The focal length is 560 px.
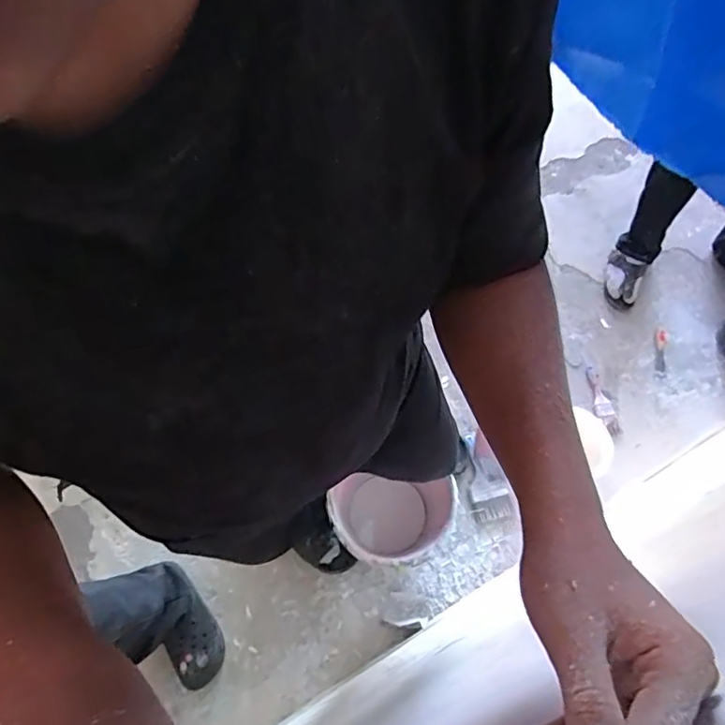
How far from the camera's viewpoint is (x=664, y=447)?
1.44 meters

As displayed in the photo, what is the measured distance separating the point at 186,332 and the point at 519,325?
222 mm

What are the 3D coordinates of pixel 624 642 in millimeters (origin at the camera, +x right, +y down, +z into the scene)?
(113, 121, 241)

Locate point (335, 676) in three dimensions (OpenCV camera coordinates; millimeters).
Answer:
(-59, 700, 1237)

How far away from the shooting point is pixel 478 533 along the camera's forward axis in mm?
1353

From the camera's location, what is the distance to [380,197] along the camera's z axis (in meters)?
0.24

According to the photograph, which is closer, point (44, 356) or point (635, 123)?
point (44, 356)

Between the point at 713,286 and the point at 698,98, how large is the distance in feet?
2.96

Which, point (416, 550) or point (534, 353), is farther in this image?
point (416, 550)

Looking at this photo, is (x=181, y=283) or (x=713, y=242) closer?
(x=181, y=283)

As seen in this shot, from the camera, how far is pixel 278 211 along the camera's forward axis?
0.729ft

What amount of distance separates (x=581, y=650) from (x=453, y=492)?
980 millimetres

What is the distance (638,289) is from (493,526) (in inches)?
30.52

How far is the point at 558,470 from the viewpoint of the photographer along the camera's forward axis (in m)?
0.32

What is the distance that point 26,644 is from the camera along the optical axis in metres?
0.27

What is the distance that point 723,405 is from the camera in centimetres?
149.5

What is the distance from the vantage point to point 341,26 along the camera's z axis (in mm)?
198

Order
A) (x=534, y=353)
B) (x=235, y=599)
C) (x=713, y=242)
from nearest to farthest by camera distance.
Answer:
(x=534, y=353)
(x=235, y=599)
(x=713, y=242)

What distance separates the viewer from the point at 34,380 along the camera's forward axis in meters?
0.23

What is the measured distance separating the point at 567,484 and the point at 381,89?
0.23 meters

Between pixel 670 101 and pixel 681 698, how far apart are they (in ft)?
2.92

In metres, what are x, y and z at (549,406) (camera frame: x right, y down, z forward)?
(0.117, 0.027, 0.348)

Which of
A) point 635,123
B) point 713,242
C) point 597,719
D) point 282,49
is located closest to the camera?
point 282,49
